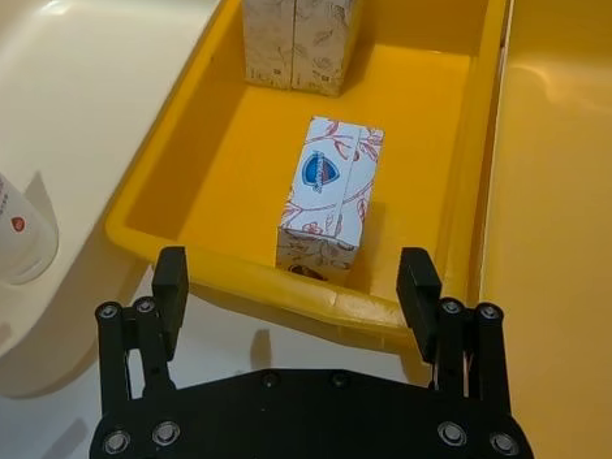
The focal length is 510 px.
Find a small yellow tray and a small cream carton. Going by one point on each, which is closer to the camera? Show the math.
Small yellow tray: pixel (203, 187), depth: about 35.1 cm
Small cream carton: pixel (319, 229), depth: about 21.2 cm
Compare the depths: 21.2 < 35.1
Closer to the camera: small cream carton
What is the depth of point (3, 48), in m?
0.464
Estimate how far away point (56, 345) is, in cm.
26.4
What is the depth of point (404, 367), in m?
0.276
